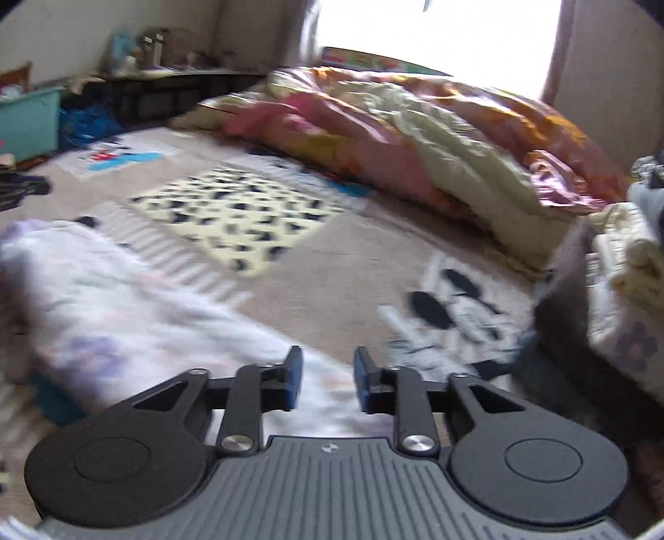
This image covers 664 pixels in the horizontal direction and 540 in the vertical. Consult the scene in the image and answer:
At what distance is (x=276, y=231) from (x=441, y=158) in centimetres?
37.6

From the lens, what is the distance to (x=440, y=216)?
0.602 m

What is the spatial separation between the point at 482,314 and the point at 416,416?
1.158 feet

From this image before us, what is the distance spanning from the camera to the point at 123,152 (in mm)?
628

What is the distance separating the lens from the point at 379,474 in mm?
48

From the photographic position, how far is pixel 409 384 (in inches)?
3.37

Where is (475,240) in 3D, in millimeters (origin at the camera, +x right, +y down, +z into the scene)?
(286, -79, 552)

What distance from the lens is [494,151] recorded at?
54.2cm

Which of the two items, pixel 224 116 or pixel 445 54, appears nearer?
pixel 224 116

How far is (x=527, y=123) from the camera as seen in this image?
0.604 m

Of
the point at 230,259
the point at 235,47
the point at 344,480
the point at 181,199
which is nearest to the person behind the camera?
the point at 344,480

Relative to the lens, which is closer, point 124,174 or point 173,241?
point 173,241

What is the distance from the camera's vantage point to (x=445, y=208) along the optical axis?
58.6 cm

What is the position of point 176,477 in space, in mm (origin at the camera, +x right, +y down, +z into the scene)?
(-27, 36, 43)

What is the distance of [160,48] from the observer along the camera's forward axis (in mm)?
1148

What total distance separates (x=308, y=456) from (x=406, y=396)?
3.5cm

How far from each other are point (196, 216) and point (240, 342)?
0.868 feet
